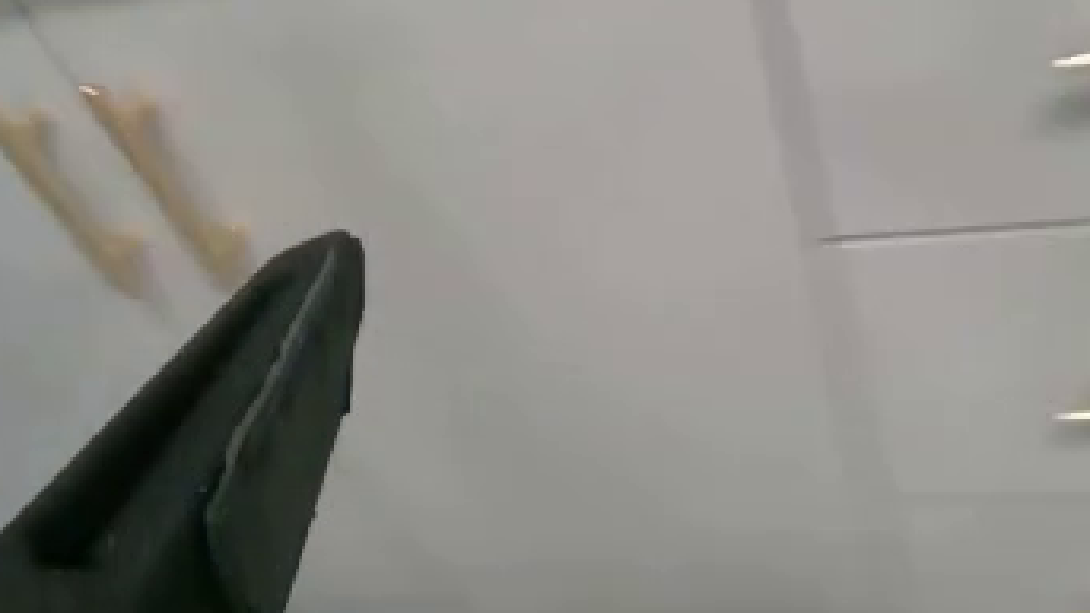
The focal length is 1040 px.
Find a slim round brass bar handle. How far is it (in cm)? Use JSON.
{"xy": [23, 128], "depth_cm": 60.2}
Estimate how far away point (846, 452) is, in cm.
67.8
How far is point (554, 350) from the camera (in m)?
0.663
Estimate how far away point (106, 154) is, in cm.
62.1
